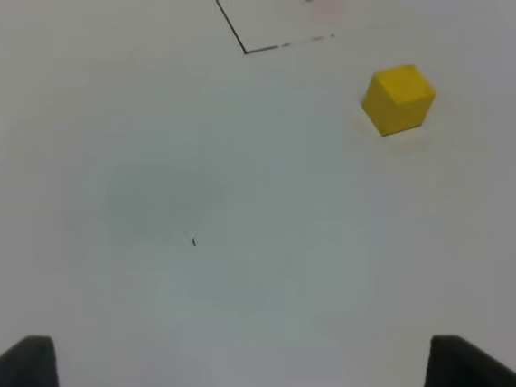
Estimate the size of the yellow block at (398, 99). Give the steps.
Physical size ≈ 6.0 cm
Endpoints: (379, 70), (417, 127)
Apparent size = √((417 - 379)² + (127 - 70)²) = 69 px
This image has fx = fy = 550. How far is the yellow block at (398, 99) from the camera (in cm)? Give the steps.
Depth = focal length · physical size / apparent size = 550 · 6.0 / 69 = 47.8 cm
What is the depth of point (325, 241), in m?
0.415
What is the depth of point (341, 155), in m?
0.463
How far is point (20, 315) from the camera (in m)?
0.373
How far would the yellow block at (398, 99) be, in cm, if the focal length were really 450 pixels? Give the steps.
Depth = focal length · physical size / apparent size = 450 · 6.0 / 69 = 39.1 cm
